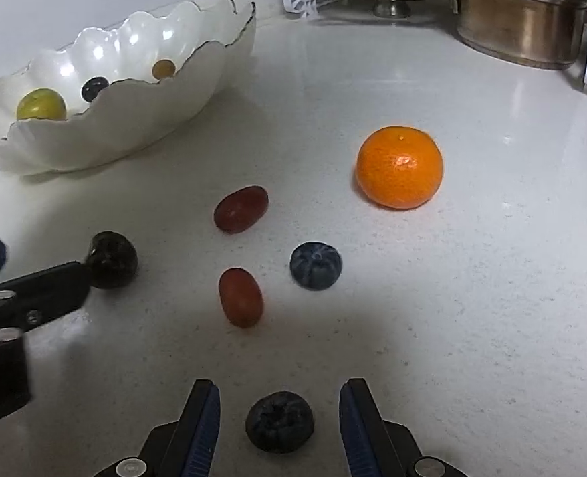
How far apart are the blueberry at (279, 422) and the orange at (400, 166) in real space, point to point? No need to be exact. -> 5in.
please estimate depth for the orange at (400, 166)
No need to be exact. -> 8in.
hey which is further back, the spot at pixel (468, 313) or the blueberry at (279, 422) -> The spot at pixel (468, 313).
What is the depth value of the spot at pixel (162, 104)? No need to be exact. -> 10in.
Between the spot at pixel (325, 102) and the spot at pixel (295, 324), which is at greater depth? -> The spot at pixel (325, 102).
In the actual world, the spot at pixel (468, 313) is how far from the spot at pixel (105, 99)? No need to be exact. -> 9in.
